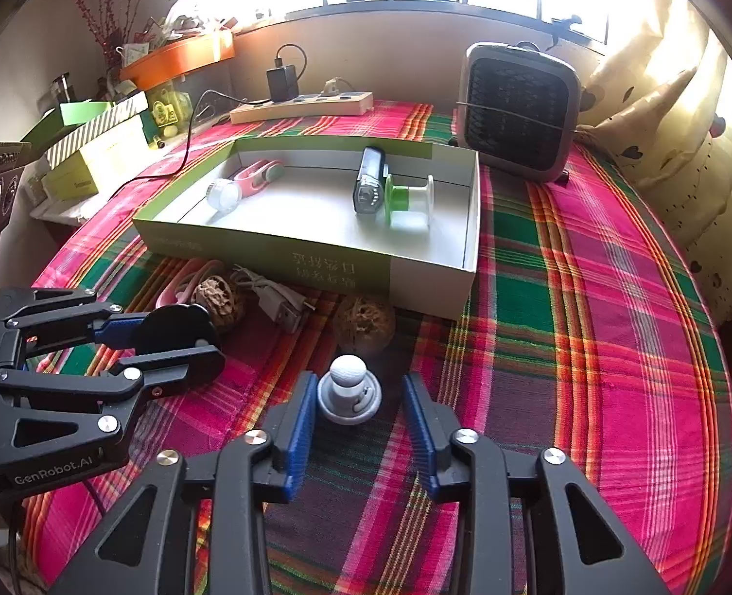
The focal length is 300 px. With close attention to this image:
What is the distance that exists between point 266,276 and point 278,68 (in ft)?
1.435

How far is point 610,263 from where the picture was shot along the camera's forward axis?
0.580 feet

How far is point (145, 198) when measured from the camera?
10.98 inches

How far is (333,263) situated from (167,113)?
654mm

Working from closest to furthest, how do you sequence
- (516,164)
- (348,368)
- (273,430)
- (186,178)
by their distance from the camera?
(273,430), (348,368), (186,178), (516,164)

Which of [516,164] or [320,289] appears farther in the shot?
[516,164]

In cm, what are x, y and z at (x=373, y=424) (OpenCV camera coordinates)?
(0.3, 5.3, 11.7)

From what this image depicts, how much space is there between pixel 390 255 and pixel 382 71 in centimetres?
54.0

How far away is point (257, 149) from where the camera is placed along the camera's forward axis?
0.263 metres

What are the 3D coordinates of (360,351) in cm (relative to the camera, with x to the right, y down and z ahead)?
(-0.2, 2.3, 12.5)

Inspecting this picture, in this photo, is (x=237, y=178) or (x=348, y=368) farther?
(x=237, y=178)

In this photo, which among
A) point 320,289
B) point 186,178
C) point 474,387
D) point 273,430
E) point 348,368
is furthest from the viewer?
point 186,178

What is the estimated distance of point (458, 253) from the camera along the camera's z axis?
179 mm

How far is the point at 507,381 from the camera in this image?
0.125 metres

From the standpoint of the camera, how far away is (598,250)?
0.186 meters

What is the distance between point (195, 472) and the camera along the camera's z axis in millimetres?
61

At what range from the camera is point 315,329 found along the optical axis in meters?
0.149

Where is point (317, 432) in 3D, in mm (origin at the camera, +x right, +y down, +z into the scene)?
(-20, 56, 115)

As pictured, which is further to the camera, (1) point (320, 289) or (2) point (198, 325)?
(1) point (320, 289)

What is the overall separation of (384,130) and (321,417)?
13.66 inches

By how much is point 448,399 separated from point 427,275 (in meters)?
0.056

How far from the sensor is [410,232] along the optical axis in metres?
0.193

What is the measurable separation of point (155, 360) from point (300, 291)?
0.087 m
